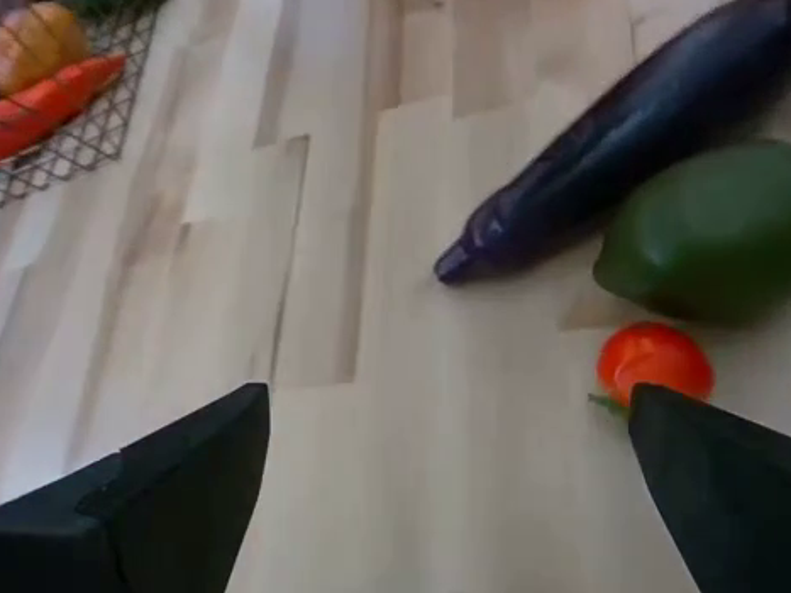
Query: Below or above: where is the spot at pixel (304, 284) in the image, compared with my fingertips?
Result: above
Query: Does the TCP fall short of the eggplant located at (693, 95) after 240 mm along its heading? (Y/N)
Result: N
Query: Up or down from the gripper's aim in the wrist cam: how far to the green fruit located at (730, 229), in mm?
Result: 24 up
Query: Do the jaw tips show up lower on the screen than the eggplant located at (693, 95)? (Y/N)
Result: Y
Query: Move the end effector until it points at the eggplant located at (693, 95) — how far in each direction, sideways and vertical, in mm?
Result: 91 right, 61 up
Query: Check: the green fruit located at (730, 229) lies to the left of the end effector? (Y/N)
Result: N
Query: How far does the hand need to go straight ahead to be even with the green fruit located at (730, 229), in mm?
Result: 57
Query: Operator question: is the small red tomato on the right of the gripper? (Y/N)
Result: Y
